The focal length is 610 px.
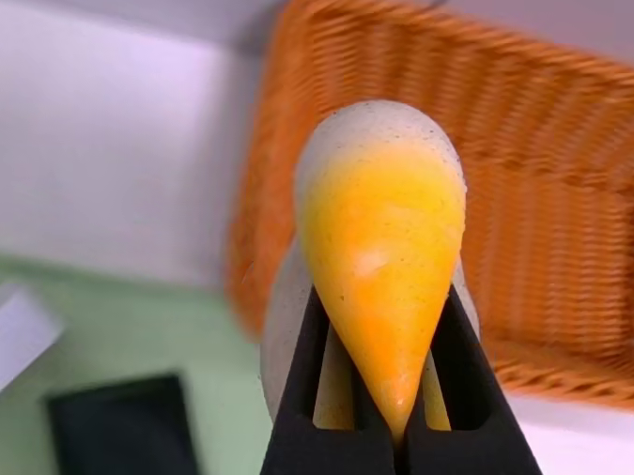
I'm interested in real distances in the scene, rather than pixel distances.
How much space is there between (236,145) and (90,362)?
158 mm

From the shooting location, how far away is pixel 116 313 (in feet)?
1.124

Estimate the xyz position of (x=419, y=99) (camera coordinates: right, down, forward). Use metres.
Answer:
(0.063, -0.085, 0.378)

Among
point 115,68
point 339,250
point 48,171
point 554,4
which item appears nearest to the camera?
point 339,250

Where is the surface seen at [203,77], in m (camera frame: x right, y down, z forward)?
(-0.074, -0.104, 0.400)

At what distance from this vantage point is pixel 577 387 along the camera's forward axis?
28.9 cm

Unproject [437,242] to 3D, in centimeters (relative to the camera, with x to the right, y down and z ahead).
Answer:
(1.7, 0.1, 8.5)

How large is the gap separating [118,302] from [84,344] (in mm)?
30

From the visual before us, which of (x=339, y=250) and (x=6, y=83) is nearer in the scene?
(x=339, y=250)

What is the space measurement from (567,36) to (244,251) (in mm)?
220

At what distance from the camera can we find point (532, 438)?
369 millimetres

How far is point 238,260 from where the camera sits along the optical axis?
279 mm

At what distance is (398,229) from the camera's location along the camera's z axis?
3.29 inches

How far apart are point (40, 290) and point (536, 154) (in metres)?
0.317

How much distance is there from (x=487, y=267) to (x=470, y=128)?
0.294ft

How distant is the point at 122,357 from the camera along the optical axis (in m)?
0.336

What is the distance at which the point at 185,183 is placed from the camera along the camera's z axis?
37.7 cm

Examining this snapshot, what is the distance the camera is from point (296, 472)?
6.7cm

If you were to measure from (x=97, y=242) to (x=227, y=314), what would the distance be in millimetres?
87

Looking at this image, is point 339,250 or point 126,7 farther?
point 126,7

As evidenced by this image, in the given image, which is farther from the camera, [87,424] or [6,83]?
[6,83]

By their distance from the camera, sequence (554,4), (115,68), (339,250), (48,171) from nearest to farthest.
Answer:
(339,250), (554,4), (48,171), (115,68)

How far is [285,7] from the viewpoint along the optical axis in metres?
0.327
